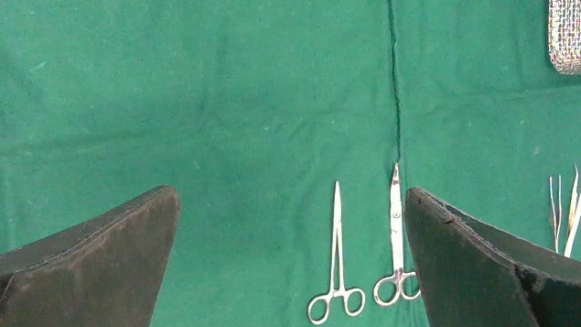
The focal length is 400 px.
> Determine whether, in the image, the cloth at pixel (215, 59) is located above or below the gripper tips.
The cloth at pixel (215, 59) appears above the gripper tips in the image.
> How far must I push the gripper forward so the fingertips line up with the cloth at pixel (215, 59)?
Around 15.4 cm forward.
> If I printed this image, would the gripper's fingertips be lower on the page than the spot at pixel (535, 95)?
Yes.
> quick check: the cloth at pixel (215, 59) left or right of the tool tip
Left.
